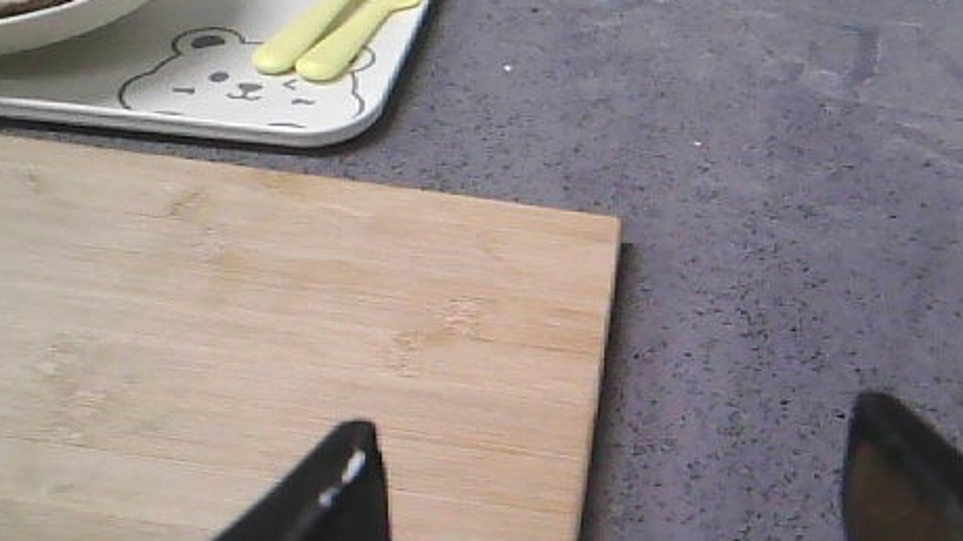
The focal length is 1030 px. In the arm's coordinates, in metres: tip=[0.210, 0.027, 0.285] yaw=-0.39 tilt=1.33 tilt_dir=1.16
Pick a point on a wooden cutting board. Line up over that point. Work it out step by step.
Wooden cutting board: at (160, 321)
Where the gripper would land: below the image
Error right in the image ≈ -0.148 m
Error up in the image ≈ 0.197 m
Image right, in the arm's axes = (cos(yaw), sin(yaw)) = (cos(-0.39), sin(-0.39)) = (0.925, -0.380)
Image up, in the arm's axes = (-sin(yaw), cos(yaw)) = (0.380, 0.925)
Move = error right × image right + error up × image up = -0.148 × (0.925, -0.380) + 0.197 × (0.380, 0.925) = (-0.062, 0.238) m
Goal = tip + move = (0.210, 0.027) + (-0.062, 0.238) = (0.148, 0.265) m
Length of the move = √((-0.062)² + 0.238²) = 0.246 m
Lined up before moving (within 0.02 m)? 0.246 ≥ 0.02, so no
